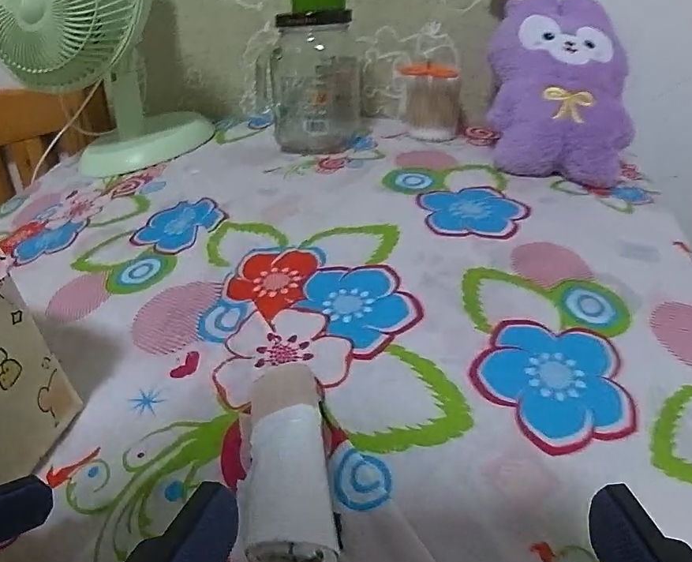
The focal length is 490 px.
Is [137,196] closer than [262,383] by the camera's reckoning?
No

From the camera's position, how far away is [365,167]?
42.7cm

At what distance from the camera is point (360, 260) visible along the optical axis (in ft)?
0.979

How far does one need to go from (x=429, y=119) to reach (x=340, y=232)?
0.742 ft

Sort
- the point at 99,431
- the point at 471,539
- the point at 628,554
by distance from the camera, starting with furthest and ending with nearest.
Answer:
the point at 99,431
the point at 471,539
the point at 628,554

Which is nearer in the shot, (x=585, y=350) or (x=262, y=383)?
(x=262, y=383)

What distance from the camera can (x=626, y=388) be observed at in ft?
0.647

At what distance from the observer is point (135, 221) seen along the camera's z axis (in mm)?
378

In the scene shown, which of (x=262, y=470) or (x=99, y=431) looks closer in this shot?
(x=262, y=470)

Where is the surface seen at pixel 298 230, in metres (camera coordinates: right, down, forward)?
(-0.033, -0.035, 0.335)

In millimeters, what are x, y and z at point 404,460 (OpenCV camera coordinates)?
(22, 69, 177)

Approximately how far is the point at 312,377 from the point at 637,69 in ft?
1.657

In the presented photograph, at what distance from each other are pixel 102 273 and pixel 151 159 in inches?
8.84

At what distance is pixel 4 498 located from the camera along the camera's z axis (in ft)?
0.383

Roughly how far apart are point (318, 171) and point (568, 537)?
0.357 m

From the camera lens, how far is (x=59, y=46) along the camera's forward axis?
1.220ft

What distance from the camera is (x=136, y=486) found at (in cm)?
17.3

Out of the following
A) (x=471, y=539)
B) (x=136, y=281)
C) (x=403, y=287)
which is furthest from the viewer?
(x=136, y=281)

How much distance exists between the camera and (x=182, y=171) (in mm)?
462

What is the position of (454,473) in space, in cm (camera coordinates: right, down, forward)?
(4.0, 7.2, 17.0)

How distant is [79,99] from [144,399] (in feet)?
1.958

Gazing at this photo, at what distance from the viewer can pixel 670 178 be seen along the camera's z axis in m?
0.498

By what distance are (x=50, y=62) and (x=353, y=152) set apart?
33.0cm
